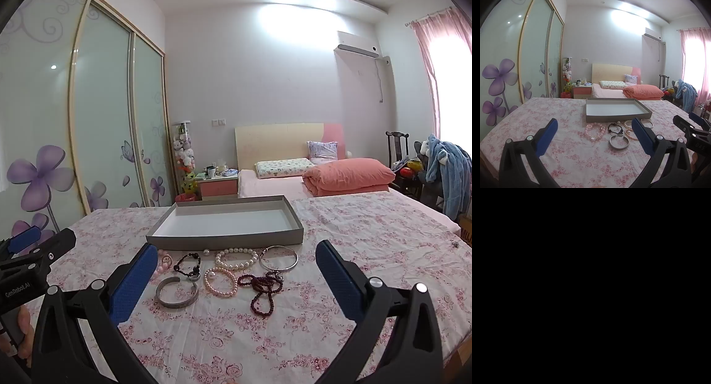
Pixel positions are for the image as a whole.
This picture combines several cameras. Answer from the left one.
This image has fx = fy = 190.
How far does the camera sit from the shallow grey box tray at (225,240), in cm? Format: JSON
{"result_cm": 35.5}

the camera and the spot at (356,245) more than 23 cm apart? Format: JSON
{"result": true}

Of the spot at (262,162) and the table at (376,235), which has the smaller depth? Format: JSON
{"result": "table at (376,235)"}

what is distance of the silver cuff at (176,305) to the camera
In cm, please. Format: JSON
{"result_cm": 22.4}

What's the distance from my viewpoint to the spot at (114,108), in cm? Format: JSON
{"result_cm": 122.7}

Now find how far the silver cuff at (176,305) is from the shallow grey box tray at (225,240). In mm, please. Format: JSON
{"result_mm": 161}

